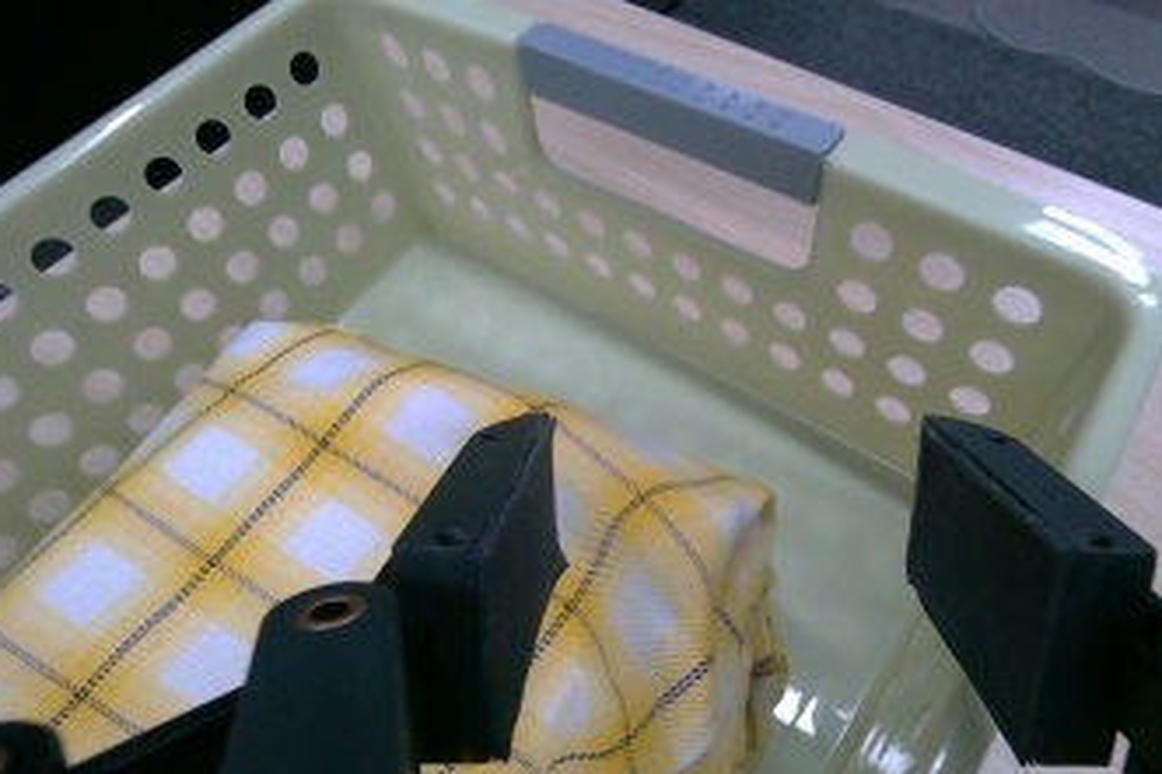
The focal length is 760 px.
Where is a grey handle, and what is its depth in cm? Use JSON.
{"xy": [764, 141], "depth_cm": 14.9}
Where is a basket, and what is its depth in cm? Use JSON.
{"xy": [327, 183], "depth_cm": 21.9}
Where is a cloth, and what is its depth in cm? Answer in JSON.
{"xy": [253, 509], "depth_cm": 14.5}
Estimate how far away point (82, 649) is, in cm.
13.3
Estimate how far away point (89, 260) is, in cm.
17.6
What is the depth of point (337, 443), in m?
0.150
